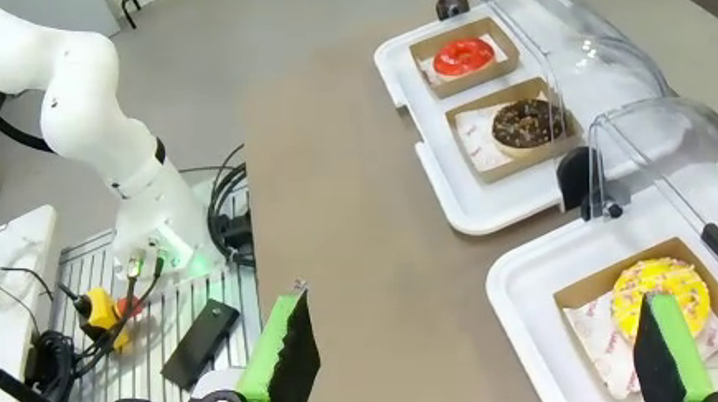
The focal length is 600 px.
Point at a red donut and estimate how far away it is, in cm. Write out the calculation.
Location: (464, 56)
Opposite edges: (435, 66), (491, 47)
Size in the image = √((491 - 435)² + (66 - 47)²) = 59 px
Actual size ≈ 8.7 cm
Depth = focal length × actual size / size in the image = 600 × 8.7 / 59 = 88.5 cm
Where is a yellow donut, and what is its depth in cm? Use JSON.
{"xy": [651, 275], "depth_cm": 53.9}
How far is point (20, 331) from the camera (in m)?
0.821
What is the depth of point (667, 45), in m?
2.189
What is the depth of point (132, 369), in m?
0.814
